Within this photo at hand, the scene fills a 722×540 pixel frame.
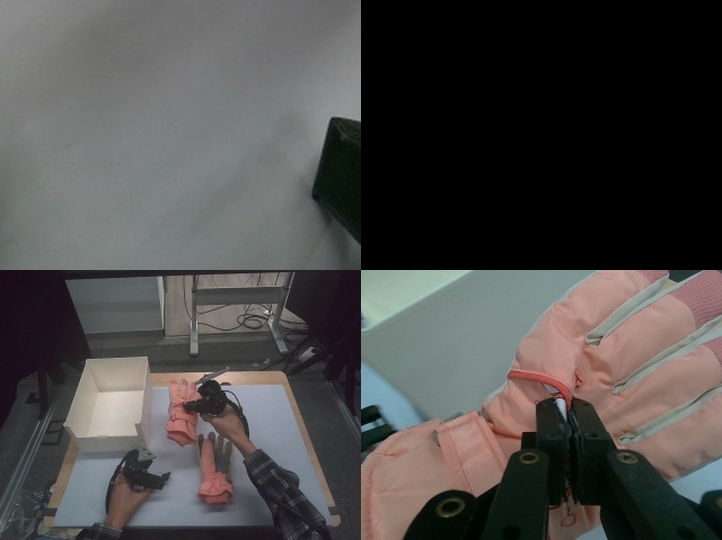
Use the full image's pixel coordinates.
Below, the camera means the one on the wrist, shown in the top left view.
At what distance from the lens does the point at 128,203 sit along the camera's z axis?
9.5 centimetres

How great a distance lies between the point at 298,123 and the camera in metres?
0.11

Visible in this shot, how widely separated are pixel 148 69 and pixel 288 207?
0.06 meters

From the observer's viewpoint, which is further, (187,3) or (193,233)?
(187,3)

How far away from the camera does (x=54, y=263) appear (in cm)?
8.4

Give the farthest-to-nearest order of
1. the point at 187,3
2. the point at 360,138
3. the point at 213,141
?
the point at 187,3 → the point at 213,141 → the point at 360,138

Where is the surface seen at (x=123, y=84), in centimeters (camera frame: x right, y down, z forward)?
(-1.8, -1.5, 11.1)

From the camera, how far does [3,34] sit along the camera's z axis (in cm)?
11.1

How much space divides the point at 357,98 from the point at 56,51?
9.1cm

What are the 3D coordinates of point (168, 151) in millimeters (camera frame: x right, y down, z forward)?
(-4, 5, 104)

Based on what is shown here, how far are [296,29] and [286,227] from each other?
0.07 m

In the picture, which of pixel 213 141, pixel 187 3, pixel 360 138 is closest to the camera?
pixel 360 138

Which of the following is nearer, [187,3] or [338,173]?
[338,173]

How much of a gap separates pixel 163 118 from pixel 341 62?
0.06 m

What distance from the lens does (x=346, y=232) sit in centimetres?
9.7

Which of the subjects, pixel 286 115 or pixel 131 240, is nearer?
pixel 131 240

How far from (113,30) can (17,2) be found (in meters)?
0.04

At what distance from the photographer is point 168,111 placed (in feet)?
0.36

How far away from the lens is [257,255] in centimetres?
9.7

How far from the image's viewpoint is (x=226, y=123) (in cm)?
11.2

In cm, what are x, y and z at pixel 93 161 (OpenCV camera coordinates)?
(-2.4, 0.7, 9.7)

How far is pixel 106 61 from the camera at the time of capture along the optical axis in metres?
0.11
